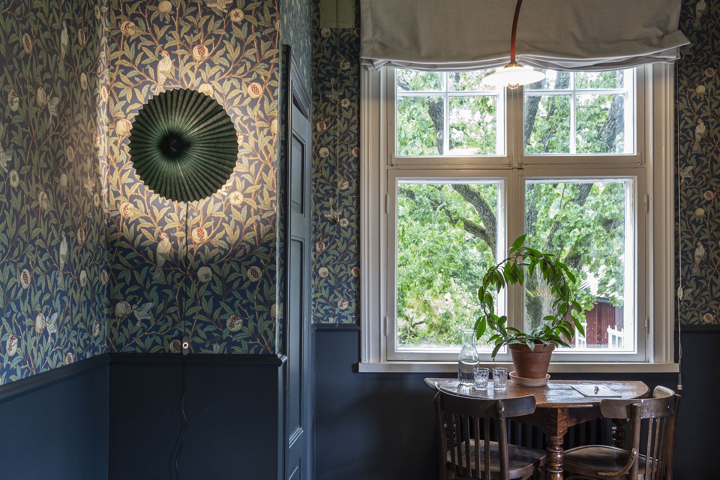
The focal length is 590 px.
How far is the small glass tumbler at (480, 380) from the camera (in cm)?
295.3
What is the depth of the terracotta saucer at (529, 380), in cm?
303.3
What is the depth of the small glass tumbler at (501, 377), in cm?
295.5
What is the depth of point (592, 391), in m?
2.91
